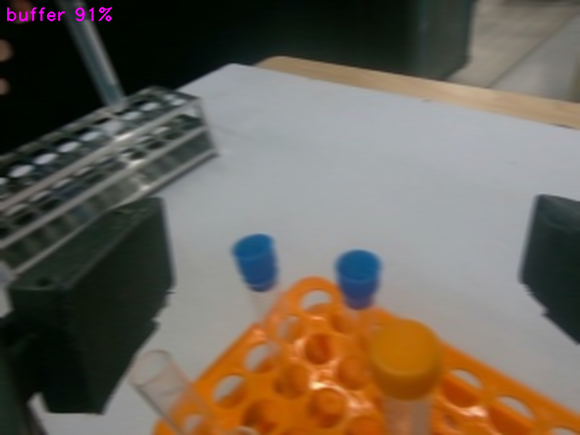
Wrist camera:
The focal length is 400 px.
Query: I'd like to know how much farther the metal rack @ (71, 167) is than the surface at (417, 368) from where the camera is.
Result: The distance from the camera to the metal rack @ (71, 167) exceeds that to the surface at (417, 368) by 0.269 meters.
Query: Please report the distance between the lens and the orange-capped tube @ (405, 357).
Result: In camera coordinates, the orange-capped tube @ (405, 357) has a depth of 0.106 meters.
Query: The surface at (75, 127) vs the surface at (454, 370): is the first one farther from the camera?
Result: yes
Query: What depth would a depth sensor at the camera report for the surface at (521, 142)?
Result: The z-distance from the camera to the surface at (521, 142) is 0.390 meters.
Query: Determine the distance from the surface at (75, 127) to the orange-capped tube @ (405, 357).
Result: The 3D distance between the surface at (75, 127) and the orange-capped tube @ (405, 357) comes to 0.441 meters.
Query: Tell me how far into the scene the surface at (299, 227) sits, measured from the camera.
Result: The camera's distance to the surface at (299, 227) comes out to 0.357 meters.
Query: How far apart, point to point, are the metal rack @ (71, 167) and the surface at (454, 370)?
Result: The real-world distance between the metal rack @ (71, 167) and the surface at (454, 370) is approximately 0.355 meters.
